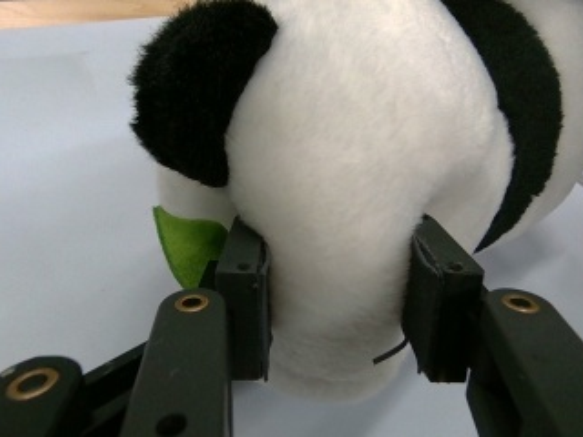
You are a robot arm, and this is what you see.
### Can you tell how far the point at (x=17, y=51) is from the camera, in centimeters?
approximately 25.2 centimeters

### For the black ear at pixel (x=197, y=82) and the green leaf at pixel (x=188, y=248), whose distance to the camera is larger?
the green leaf

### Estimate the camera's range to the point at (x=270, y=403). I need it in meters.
approximately 0.165 meters

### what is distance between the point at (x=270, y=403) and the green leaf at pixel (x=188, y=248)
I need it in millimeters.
approximately 87 millimeters

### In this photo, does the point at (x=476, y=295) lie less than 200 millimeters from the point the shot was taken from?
yes

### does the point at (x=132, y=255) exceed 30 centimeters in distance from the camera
no

